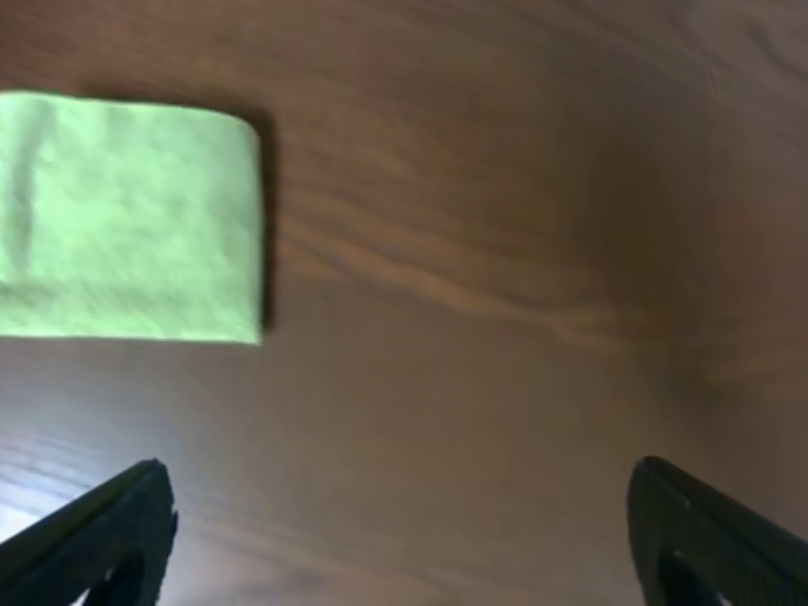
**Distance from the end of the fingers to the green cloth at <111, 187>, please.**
25.5 cm.

